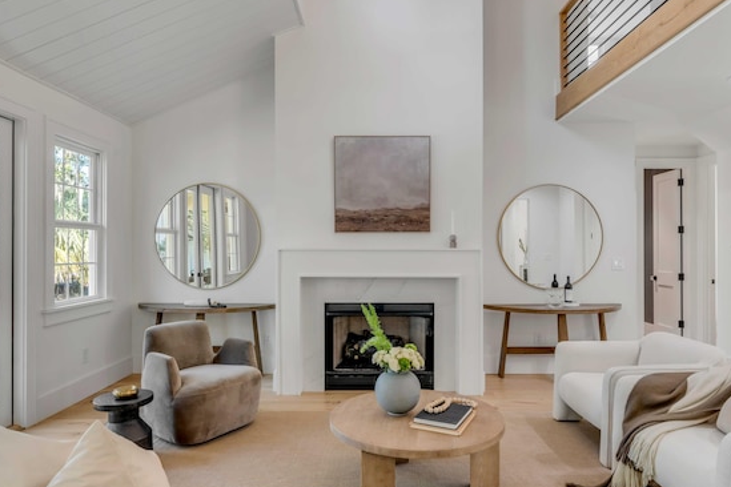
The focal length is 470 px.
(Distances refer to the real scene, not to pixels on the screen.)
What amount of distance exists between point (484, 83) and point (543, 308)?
2266 millimetres

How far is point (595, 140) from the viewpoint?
4620 mm

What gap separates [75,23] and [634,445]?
393cm

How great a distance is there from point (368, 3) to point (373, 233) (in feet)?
6.58

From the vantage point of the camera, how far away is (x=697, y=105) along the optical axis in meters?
3.79

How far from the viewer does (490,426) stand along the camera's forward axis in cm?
226

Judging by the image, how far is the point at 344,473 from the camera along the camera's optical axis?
2.59m

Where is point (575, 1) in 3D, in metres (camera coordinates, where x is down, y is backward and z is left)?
(-2.23, -4.36, -1.95)

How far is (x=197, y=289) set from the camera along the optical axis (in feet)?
15.4

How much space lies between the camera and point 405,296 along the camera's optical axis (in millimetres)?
4160

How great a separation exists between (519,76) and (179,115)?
11.1ft

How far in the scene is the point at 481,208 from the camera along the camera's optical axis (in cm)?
405

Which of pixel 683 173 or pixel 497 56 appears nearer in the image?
pixel 497 56

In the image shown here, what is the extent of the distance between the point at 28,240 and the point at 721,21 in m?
4.40

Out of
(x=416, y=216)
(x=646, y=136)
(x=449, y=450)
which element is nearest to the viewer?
(x=449, y=450)

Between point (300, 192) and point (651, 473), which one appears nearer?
point (651, 473)

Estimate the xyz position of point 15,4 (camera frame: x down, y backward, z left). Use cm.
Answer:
(-134, -271, 195)

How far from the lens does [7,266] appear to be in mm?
3228

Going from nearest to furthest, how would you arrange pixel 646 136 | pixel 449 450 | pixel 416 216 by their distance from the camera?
1. pixel 449 450
2. pixel 416 216
3. pixel 646 136

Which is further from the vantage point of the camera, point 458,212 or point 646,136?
point 646,136

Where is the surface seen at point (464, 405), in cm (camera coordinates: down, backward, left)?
(85, -248, -52)

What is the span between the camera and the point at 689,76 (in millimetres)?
3202

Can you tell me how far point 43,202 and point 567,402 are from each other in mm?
3927
